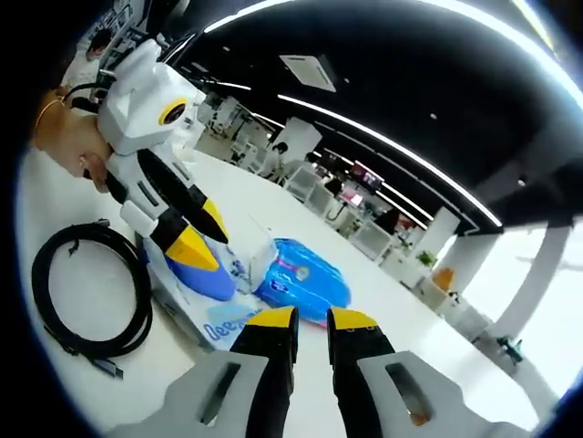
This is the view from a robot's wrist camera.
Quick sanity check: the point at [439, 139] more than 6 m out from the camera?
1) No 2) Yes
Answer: 1)
